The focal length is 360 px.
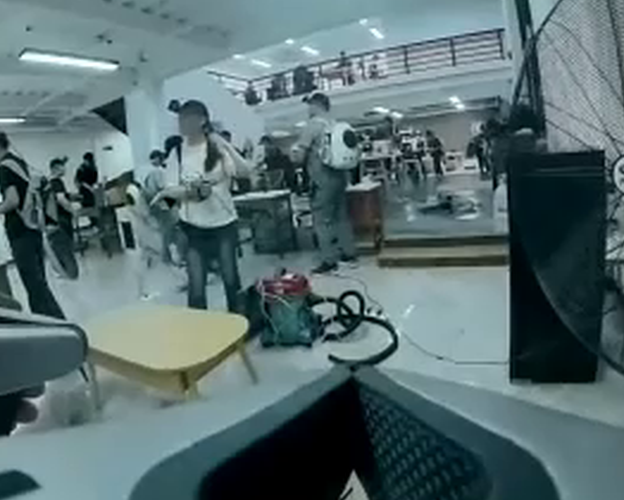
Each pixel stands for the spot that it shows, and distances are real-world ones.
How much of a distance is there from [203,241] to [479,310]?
78.92 inches

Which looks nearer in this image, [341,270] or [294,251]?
[341,270]

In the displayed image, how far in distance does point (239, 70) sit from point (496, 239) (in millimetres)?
4552

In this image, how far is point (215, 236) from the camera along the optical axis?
2.407m

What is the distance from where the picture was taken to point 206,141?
2234 millimetres

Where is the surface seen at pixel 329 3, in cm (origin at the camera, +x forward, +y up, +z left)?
(370.9, 296.8, -15.5)

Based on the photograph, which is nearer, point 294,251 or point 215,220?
point 215,220

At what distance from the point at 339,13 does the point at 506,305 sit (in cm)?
374.0

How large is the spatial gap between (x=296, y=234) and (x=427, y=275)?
2.225 metres

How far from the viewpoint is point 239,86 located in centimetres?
533.0

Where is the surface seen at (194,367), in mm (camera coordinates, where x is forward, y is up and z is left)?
(1471, -492, 489)

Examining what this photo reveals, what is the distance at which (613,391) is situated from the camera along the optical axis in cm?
133.6

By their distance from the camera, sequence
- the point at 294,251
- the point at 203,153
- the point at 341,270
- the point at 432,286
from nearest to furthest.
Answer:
the point at 203,153, the point at 432,286, the point at 341,270, the point at 294,251

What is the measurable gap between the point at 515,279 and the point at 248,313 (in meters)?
1.747

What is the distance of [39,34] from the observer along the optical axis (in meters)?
3.302

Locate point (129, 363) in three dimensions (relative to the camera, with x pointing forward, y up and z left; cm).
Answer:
(154.3, -51.7, 81.2)

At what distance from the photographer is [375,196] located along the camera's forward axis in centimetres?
409.2

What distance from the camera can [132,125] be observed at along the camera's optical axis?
5.340m

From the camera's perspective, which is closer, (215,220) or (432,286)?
(215,220)

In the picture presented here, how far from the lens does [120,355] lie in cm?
156.4

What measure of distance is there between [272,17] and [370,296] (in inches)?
146.91

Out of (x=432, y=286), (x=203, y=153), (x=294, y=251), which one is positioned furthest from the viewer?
(x=294, y=251)

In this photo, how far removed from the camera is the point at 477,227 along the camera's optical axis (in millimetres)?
3796
